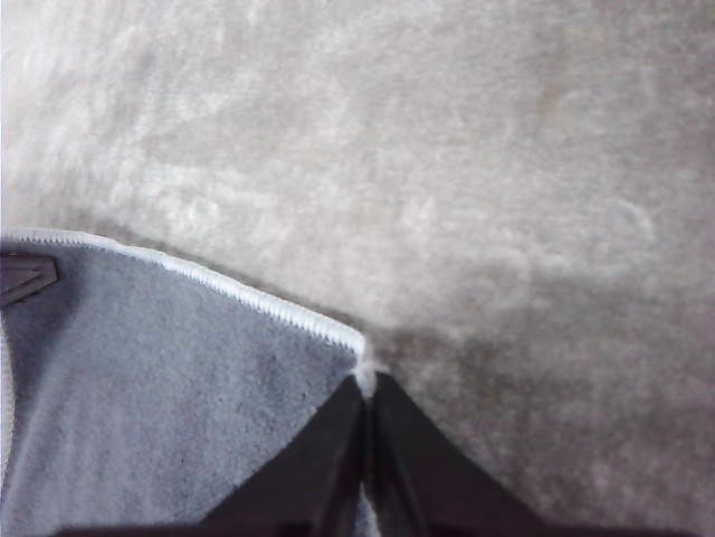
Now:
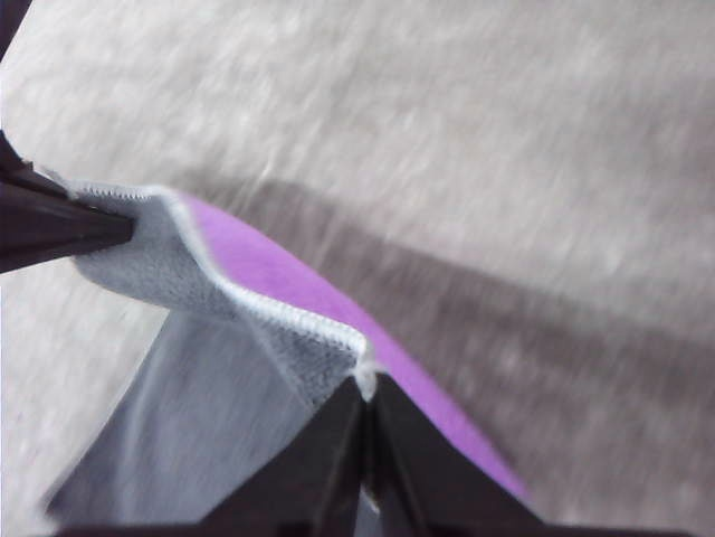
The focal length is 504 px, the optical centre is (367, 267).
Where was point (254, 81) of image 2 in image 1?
[73, 176]
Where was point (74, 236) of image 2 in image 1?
moved
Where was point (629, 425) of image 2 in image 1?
out of view
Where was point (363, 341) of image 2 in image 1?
moved
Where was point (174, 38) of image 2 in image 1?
[18, 133]
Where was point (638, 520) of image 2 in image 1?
out of view
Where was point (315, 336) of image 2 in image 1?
moved
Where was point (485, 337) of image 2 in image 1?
hidden
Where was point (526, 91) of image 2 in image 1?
[285, 170]
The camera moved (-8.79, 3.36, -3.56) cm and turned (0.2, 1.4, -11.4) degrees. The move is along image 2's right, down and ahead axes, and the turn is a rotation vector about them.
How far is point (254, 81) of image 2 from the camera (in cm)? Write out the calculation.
In image 1: (73, 176)
Lens distortion: small
With the camera's turn undone = (73, 176) rotated by (-0.2, -1.4, 11.4) degrees = (81, 118)
Shift in x = 81 - 254 = -173 px
Pixels from centre = 81 - 367 = -286 px
Depth = (focal length · move right - pixels from centre · move ahead) / shift = (504 · (-8.79) - (-286) · (-3.56)) / (-173) = (-4430.16 - 1018.16) / (-173) = -5448.32 / (-173) = 31.5 cm
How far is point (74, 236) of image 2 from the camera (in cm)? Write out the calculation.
In image 1: it moved, so can't triangulate
Depth by eye ≈ 17.1 cm
